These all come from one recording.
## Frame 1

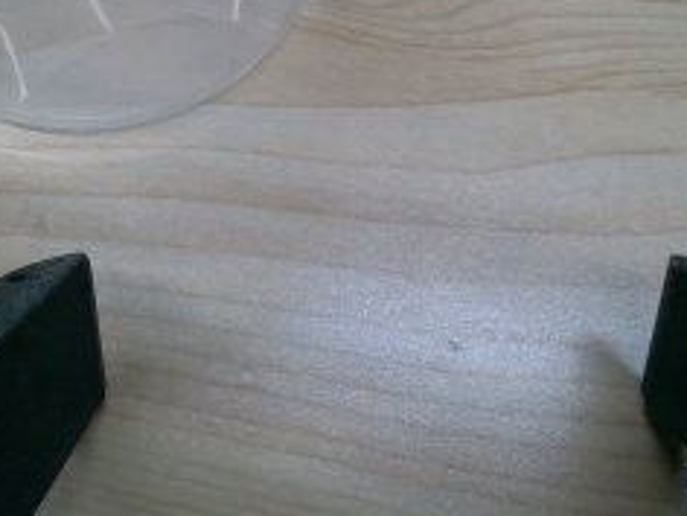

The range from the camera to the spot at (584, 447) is 0.10 m.
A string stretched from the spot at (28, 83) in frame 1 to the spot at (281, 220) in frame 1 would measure 0.06 m.
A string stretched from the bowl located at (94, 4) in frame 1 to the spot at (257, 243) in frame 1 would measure 0.07 m.
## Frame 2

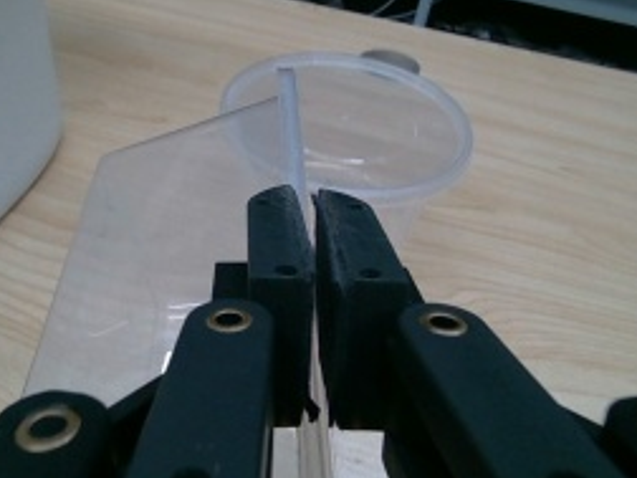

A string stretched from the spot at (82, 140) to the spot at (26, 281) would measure 0.11 m.
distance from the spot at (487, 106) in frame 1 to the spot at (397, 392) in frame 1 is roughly 0.06 m
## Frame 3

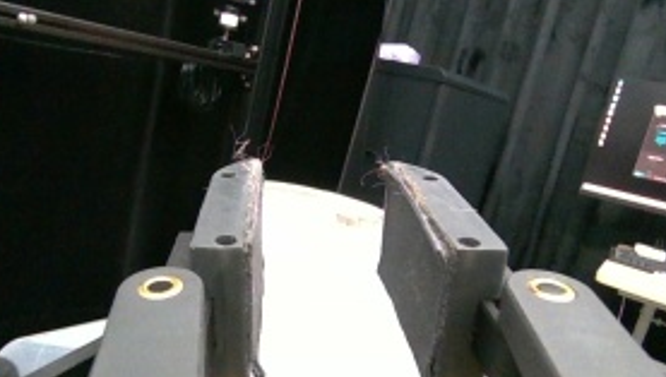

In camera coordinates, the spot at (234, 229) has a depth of 0.08 m.
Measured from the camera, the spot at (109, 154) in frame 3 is 1.19 m away.
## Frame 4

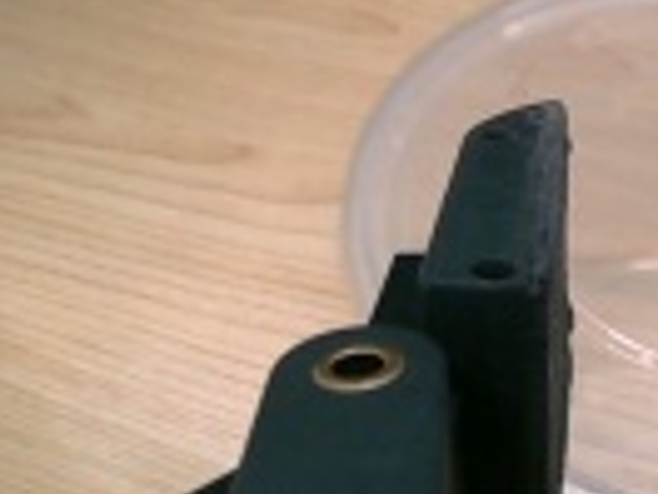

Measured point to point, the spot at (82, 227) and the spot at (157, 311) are 0.03 m apart.
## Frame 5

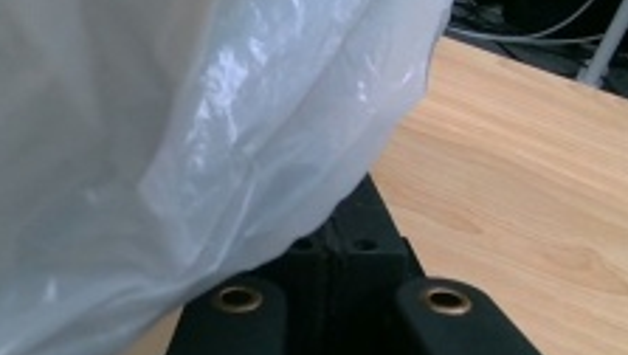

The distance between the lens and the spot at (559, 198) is 0.32 m.
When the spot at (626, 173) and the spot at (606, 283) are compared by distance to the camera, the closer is the spot at (606, 283).
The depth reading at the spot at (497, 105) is 0.38 m.
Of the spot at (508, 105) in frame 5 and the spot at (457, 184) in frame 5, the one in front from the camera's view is the spot at (457, 184) in frame 5.
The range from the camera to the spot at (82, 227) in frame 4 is 0.26 m.
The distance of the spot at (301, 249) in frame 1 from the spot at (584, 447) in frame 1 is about 0.06 m.
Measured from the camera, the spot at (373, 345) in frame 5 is 0.08 m away.
